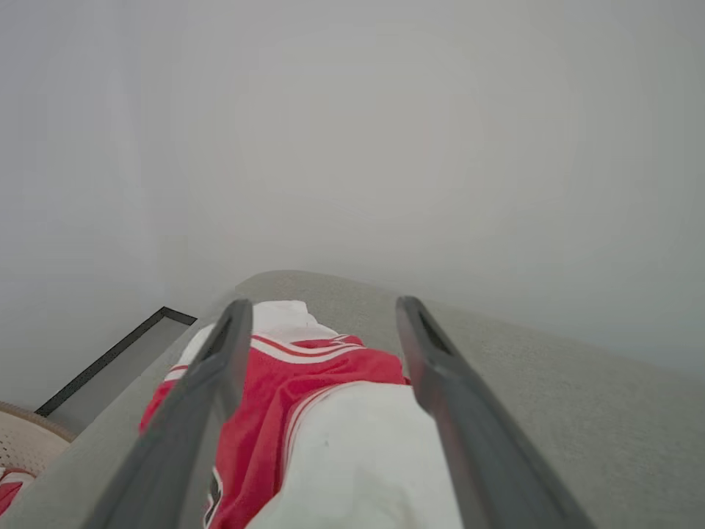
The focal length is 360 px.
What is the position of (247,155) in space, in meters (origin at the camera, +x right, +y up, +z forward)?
(-0.144, 0.150, 0.480)

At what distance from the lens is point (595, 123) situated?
388 mm

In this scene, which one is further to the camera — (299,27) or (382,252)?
(382,252)

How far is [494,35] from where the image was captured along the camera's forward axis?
36.2 cm

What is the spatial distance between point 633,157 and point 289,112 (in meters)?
0.394

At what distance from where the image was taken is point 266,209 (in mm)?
518

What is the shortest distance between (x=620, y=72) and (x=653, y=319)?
1.074ft

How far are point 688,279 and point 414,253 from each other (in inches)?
13.38

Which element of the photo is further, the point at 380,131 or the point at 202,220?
the point at 202,220

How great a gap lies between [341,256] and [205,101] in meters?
0.282

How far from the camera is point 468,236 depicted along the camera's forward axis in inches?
18.89

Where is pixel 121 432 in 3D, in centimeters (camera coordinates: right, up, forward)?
(-16.8, -12.3, 24.8)

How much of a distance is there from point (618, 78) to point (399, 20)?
231 mm

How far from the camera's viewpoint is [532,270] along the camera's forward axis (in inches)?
19.23

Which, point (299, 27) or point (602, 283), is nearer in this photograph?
point (299, 27)

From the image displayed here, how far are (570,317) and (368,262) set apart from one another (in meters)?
0.289

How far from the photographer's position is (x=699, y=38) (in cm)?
33.6

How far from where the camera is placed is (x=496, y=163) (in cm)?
42.7

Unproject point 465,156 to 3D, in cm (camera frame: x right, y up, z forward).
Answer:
(13.3, 12.7, 42.8)

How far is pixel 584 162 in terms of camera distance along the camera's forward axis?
411 mm

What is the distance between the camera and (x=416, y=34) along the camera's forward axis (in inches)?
14.63
